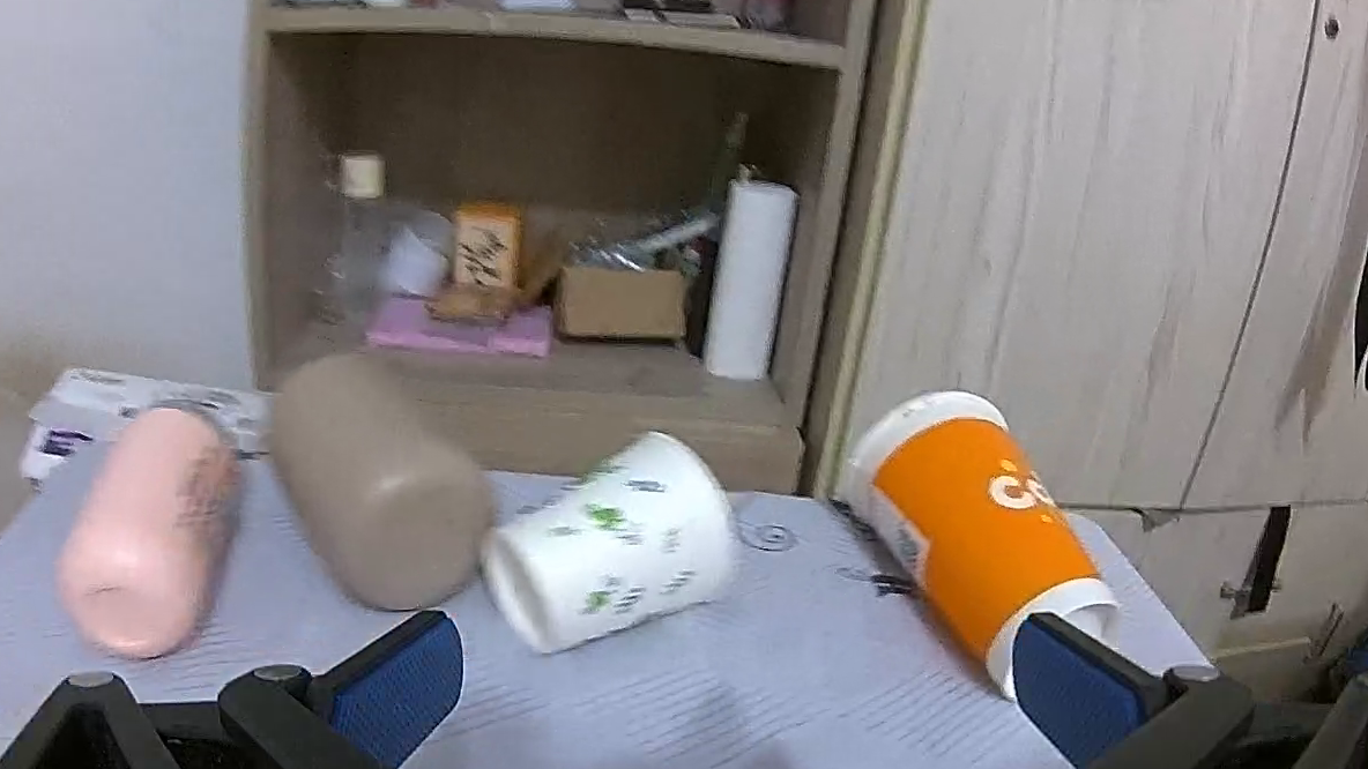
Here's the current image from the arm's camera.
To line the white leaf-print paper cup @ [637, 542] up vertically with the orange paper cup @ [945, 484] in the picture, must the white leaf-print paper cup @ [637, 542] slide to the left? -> No
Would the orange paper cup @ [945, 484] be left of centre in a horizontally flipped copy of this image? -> Yes
